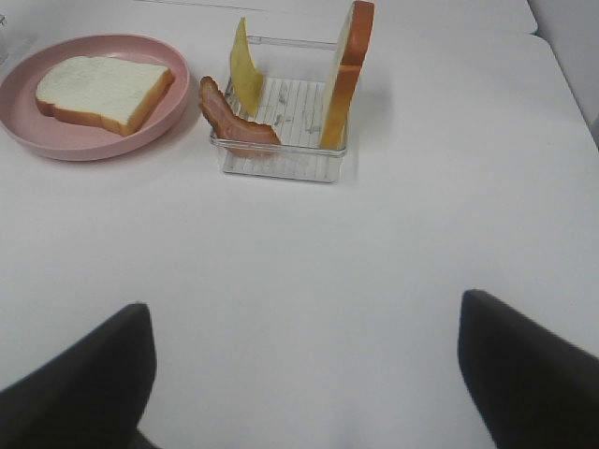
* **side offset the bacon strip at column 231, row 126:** left by 6.1 centimetres
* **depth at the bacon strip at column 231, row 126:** 47.1 centimetres
